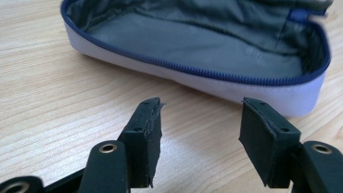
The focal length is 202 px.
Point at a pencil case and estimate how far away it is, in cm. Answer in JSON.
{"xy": [203, 46], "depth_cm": 19.9}
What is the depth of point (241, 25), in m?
0.212
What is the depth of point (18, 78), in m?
0.176
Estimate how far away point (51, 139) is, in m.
0.143
